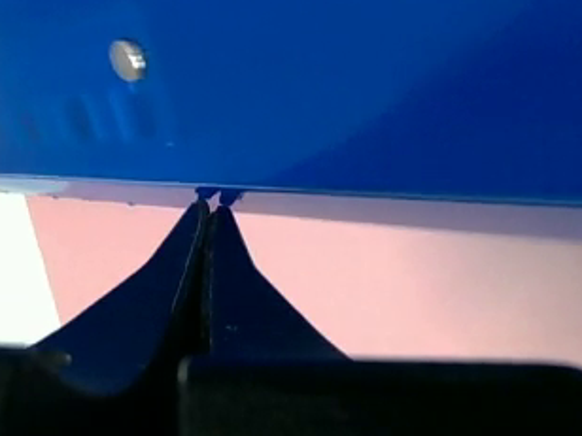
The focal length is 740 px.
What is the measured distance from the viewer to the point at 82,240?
10.68 inches

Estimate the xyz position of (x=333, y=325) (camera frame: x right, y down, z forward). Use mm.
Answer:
(13, 33, 236)

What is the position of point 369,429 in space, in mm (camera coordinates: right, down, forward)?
(3, 9, 33)

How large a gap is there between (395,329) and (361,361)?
0.195 metres

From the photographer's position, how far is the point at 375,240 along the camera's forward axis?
0.219 m

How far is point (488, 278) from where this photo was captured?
209 mm

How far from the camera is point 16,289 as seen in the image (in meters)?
0.299

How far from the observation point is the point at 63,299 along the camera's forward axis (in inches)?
11.33

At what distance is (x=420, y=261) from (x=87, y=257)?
0.126 meters

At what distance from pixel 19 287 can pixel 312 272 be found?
13.4 cm

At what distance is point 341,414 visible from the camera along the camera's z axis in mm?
34

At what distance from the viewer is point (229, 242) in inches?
4.76

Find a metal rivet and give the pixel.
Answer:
[127,59]

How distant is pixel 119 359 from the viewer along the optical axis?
7.5 centimetres

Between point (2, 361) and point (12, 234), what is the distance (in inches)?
10.67
